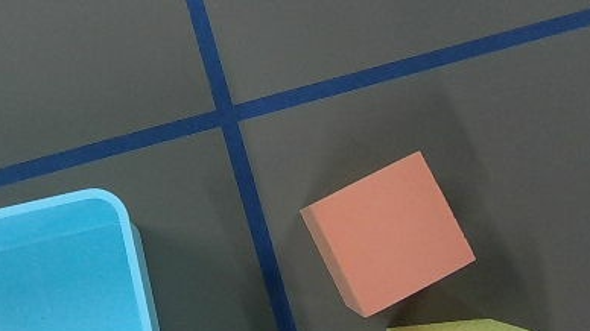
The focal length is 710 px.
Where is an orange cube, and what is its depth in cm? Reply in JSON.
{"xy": [390, 239], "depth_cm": 34.7}
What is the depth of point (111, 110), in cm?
40.8
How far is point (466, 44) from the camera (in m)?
0.423
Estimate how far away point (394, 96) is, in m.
0.417
